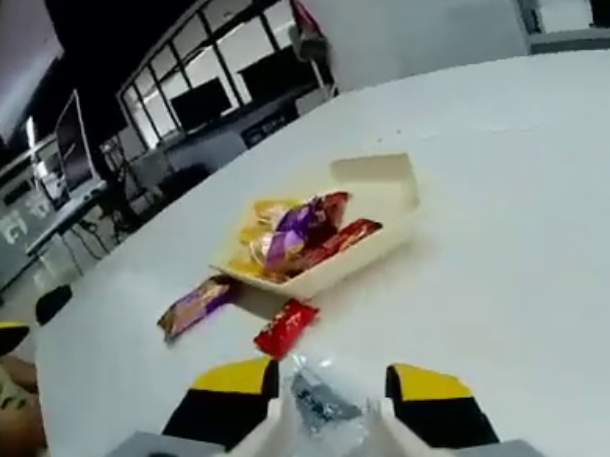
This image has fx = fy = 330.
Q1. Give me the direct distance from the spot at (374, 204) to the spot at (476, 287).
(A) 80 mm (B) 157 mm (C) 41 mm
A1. B

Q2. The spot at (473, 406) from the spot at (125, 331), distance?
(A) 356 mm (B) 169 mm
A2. A

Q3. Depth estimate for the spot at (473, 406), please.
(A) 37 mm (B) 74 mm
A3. B

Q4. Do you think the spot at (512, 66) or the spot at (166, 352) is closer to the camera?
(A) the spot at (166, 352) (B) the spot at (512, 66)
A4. A

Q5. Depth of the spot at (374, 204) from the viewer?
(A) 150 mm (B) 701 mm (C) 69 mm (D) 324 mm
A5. D

